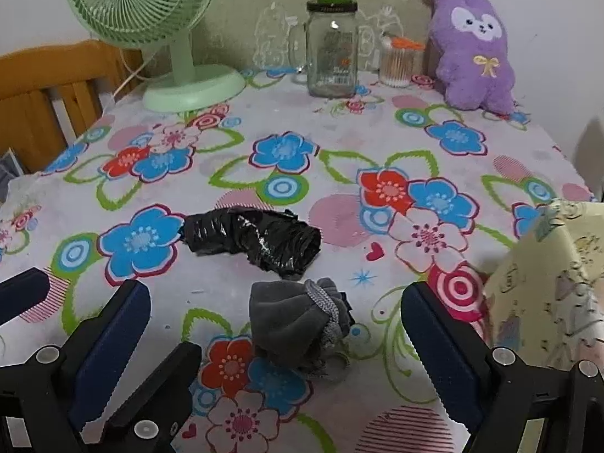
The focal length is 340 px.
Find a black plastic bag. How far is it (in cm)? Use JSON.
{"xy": [279, 243], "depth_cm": 22.8}
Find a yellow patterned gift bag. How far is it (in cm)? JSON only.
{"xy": [544, 313], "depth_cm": 11.6}
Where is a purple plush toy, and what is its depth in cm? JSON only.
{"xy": [474, 70], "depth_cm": 40.7}
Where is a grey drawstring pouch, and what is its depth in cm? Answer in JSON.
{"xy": [300, 323], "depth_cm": 16.8}
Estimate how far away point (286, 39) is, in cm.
56.7
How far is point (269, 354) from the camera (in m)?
0.170
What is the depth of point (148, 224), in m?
0.291
